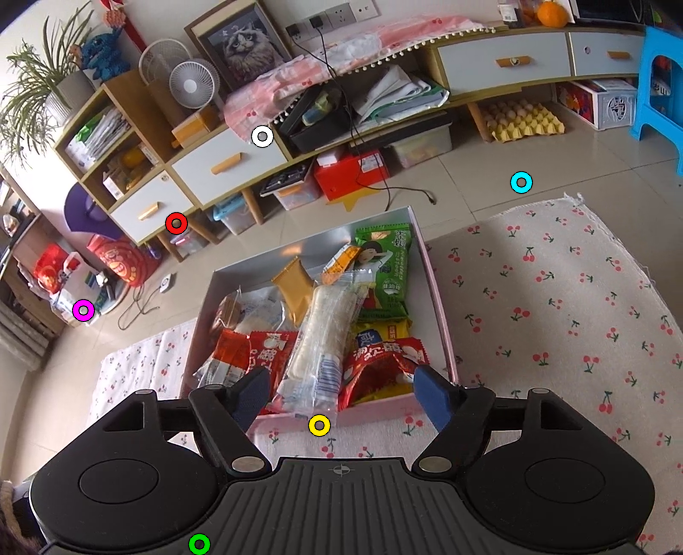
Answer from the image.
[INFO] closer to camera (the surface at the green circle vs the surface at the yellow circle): The surface at the green circle.
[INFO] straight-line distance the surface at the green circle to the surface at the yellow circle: 217 mm.
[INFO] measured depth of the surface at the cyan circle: 762 mm.
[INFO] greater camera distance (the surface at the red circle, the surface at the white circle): The surface at the red circle.
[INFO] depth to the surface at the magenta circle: 1366 mm.
